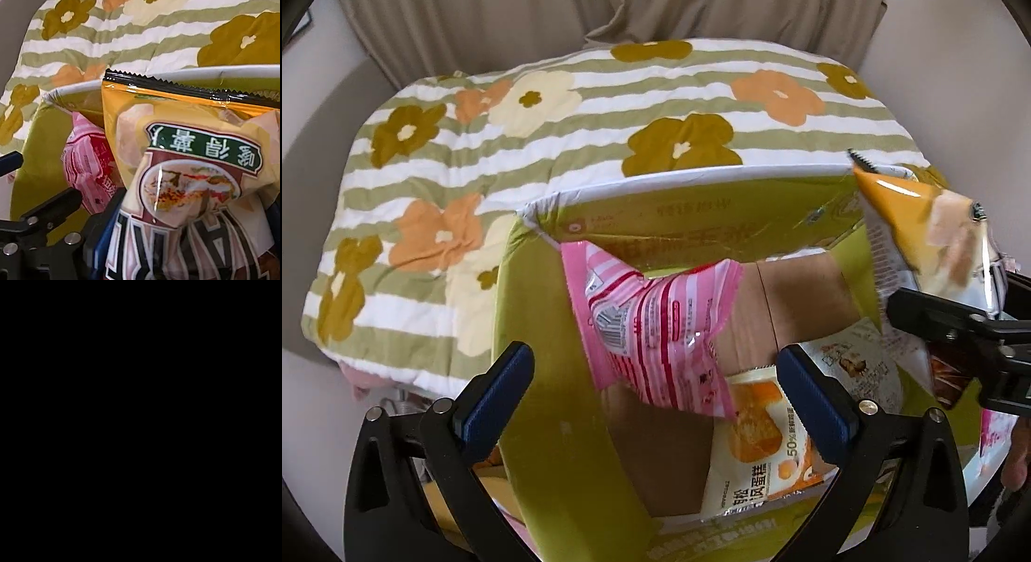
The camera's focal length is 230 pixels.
**Check whether the box located at [270, 72] lies at a greater depth than the yellow chip bag located at [196, 161]. Return a boolean.**
true

**The spot at [81, 259] further away than the spot at [48, 168]? Return a boolean.**
false

**From the camera, how far is the spot at [159, 224]?**
7.6 cm

**In terms of distance to the camera, which is greater: the spot at [59, 250] or the spot at [153, 60]?**
the spot at [153, 60]

